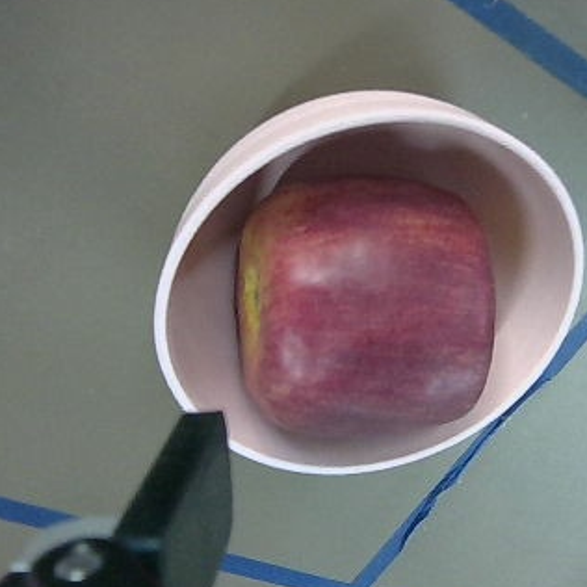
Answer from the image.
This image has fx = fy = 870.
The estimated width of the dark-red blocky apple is 2.7 inches.
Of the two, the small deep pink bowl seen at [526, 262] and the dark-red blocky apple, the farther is the small deep pink bowl.
